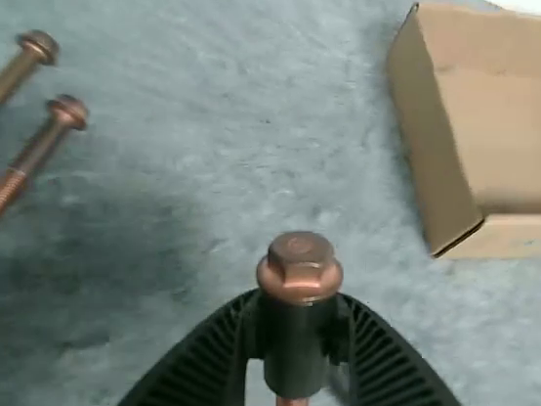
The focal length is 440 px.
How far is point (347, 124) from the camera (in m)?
0.282
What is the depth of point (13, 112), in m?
0.227
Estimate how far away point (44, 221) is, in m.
0.208
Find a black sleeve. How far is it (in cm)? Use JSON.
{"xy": [295, 358], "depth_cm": 11.2}
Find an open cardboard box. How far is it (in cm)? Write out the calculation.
Pixel: (508, 129)
Edges: (505, 12), (505, 257)
Size in pixels = 257 - 12 = 245 px
Actual size ≈ 16.3 cm
Distance from the camera = focal length * actual size / size in pixels = 440 * 16.3 / 245 = 29.3 cm
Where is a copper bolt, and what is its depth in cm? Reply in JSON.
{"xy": [300, 266], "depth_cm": 10.0}
